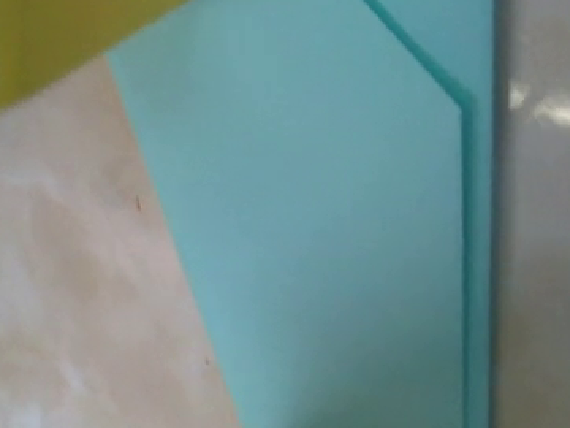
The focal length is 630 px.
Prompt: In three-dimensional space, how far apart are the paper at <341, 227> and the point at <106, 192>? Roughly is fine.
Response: 45 mm

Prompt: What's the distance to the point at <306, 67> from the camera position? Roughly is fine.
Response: 78 mm

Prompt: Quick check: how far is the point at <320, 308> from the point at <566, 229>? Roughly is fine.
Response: 31 mm

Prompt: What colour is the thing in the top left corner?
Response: It is a mustard or olive yellow.

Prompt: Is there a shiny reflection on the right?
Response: Yes, near the upper right.

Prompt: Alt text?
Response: A flat, smooth object with an angled edge lies on a mottled, pale surface.

